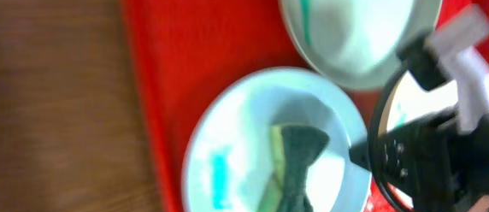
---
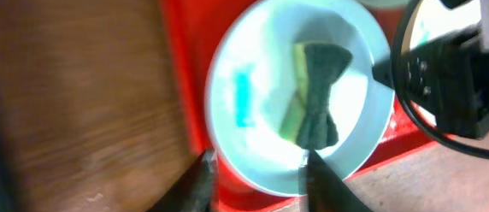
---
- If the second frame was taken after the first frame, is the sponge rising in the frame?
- yes
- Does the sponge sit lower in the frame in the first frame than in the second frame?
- yes
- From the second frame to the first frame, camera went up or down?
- up
